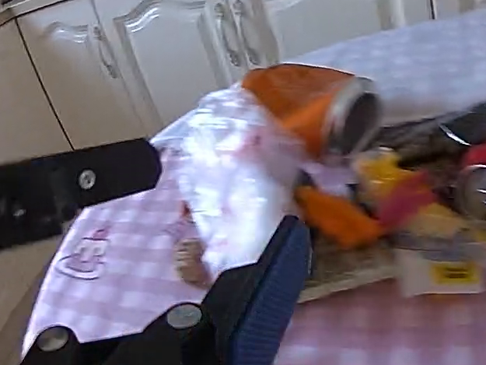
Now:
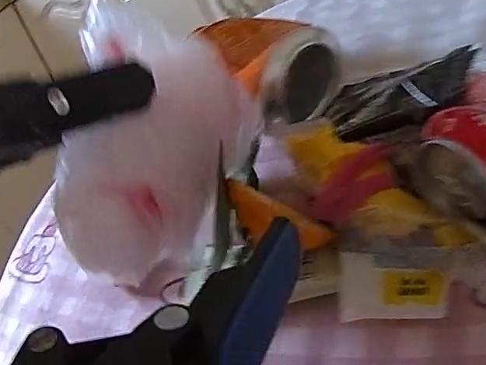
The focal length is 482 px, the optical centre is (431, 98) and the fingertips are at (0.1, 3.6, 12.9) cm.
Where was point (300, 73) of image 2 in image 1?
[354, 115]
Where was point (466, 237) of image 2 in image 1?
out of view
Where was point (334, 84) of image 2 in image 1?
[374, 126]
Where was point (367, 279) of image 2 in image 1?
[419, 268]
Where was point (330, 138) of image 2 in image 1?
[389, 164]
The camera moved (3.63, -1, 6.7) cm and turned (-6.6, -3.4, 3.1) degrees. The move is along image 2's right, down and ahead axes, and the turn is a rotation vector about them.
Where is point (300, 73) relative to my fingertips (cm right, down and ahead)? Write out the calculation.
Same point in image 1: (354, 115)
Lens distortion: small
Corrected for the turn = (354, 115) rotated by (6.6, 3.4, -3.1) degrees = (383, 63)
Disparity in x = 383 - 300 = 83 px
Pixels from centre = 383 - 431 = -48 px
Depth = (focal length * move right - pixels from centre * move ahead) / disparity = (482 * 3.63 - (-48) * 6.7) / 83 = (1749.66 - (-321.6)) / 83 = 2071.26 / 83 = 25.0 cm
Right of the camera: about -7.0 cm
Down from the camera: about -1.3 cm
From the fingertips = (right, down, depth) - fingertips = (-7.0, -1.3, 25.0) - (0.1, 3.6, 12.9) = (-7.1, -4.9, 12.1) cm
If I closed now, would that point be between the fingertips? no
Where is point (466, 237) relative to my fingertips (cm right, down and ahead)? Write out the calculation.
Same point in image 1: out of view, so can't triangulate
Estimated depth: about 17.5 cm
Right of the camera: about 1.3 cm
Down from the camera: about 5.2 cm
From the fingertips = (right, down, depth) - fingertips = (1.3, 5.2, 17.5) - (0.1, 3.6, 12.9) = (1.2, 1.6, 4.6) cm
If I closed now, would that point be between the fingertips? no
